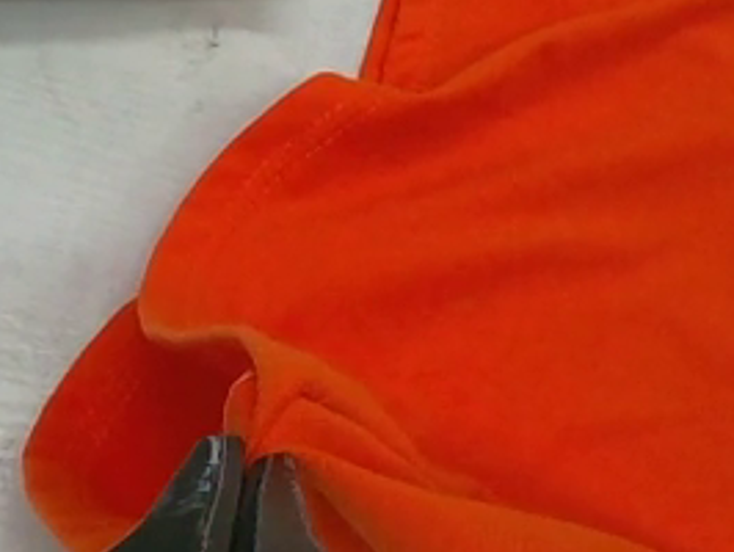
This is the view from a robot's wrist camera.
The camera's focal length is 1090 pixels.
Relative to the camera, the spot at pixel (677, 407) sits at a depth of 35.6 centimetres.
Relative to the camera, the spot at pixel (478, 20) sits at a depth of 36.1 centimetres.
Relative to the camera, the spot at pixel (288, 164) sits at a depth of 32.0 centimetres.
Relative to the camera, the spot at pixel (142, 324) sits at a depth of 28.1 centimetres.
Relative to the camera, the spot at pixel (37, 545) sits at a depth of 27.0 centimetres.
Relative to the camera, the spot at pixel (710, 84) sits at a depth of 38.6 centimetres.
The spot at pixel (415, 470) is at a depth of 30.5 centimetres.
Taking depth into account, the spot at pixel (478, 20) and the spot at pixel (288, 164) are 8.7 centimetres apart.
